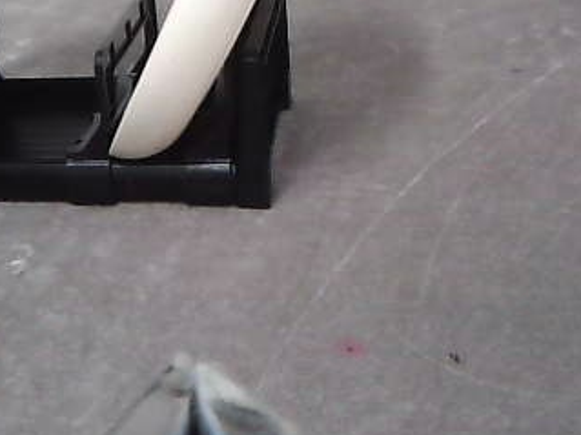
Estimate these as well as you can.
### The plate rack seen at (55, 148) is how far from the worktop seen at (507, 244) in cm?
roughly 23.9 cm

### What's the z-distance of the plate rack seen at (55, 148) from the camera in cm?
roughly 44.0 cm

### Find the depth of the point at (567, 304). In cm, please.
roughly 32.5 cm

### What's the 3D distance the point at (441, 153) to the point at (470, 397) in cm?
roughly 16.6 cm

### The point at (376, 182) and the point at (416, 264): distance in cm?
roughly 6.6 cm

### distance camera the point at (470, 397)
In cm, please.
roughly 28.7 cm

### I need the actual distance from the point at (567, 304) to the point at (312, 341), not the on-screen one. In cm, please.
roughly 9.7 cm

